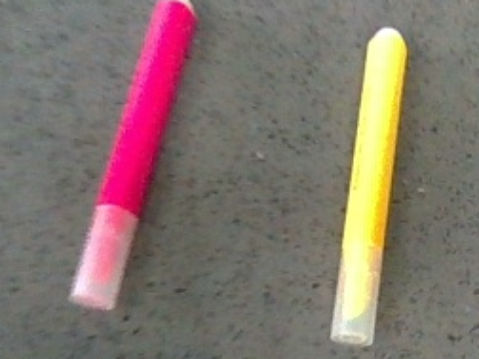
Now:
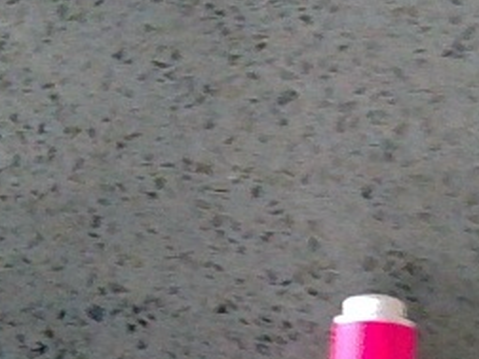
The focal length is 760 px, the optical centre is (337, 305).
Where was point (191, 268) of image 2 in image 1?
out of view
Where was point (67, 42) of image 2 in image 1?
out of view
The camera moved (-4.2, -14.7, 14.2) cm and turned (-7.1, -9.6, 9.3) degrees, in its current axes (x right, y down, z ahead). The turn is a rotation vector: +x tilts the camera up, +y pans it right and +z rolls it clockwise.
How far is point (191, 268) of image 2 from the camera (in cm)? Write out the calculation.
Match in image 1: out of view, so can't triangulate
Depth by eye ≈ 15.9 cm
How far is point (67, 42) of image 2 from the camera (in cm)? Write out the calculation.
Match in image 1: out of view, so can't triangulate
Depth by eye ≈ 17.3 cm
